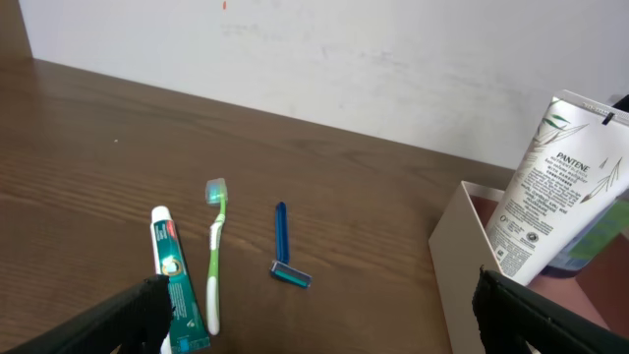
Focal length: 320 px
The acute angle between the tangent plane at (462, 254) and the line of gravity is 1 deg.
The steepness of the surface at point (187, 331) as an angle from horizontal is 17 deg.
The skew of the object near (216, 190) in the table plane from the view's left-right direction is 74 deg.
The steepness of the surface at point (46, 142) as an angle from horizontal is 0 deg.
